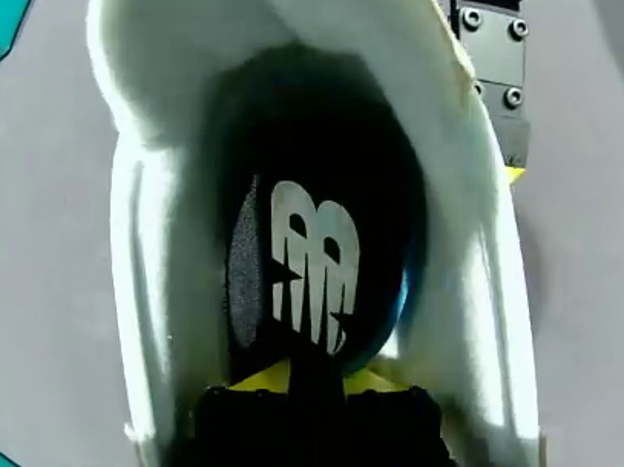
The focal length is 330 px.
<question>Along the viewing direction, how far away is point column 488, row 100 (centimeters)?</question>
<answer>approximately 7 cm</answer>
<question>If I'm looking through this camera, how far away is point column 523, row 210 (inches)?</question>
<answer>approximately 5 in</answer>
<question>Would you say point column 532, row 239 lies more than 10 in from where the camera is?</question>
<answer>no</answer>
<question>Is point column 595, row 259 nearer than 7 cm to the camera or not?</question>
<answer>no</answer>
